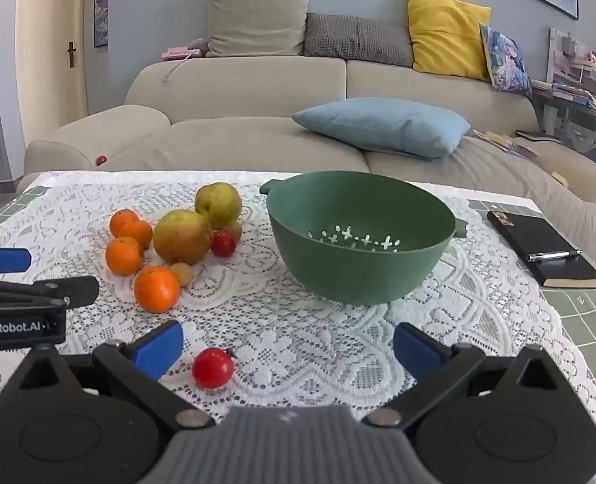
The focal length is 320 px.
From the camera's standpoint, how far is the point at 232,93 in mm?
1256

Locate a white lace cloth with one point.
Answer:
(315, 337)

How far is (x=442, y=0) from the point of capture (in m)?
1.095

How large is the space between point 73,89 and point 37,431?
3325mm

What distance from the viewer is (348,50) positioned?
1.234 meters

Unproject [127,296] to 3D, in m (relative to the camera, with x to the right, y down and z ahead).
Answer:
(-0.181, 0.057, 0.312)

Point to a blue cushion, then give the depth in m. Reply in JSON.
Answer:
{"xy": [385, 125], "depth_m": 0.780}

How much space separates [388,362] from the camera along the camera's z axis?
256 millimetres

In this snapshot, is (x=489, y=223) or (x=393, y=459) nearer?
(x=393, y=459)

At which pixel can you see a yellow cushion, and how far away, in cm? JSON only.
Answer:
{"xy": [446, 36], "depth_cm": 114.8}

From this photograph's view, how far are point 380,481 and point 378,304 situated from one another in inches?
10.74

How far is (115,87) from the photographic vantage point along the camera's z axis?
4.704 ft

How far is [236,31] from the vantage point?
1214 millimetres

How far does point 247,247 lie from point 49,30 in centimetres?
293.9

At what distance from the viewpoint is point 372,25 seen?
3.979ft

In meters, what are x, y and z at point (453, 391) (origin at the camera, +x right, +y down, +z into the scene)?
(0.037, 0.035, 0.065)

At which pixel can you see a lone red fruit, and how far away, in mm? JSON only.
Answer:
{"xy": [213, 368], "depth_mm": 219}

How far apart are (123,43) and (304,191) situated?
5.397ft

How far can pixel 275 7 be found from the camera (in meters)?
1.170

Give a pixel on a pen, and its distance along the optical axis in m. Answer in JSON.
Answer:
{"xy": [555, 255], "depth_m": 0.381}

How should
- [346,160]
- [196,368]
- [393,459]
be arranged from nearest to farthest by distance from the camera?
[393,459], [196,368], [346,160]

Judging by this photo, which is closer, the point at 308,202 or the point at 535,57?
the point at 308,202
